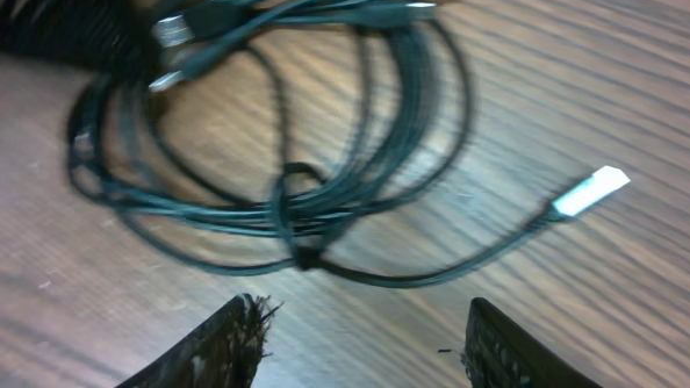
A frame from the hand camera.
Measure the gap from the fingertips to the small knot-like crossing at [299, 231].
Approximately 3.4 inches
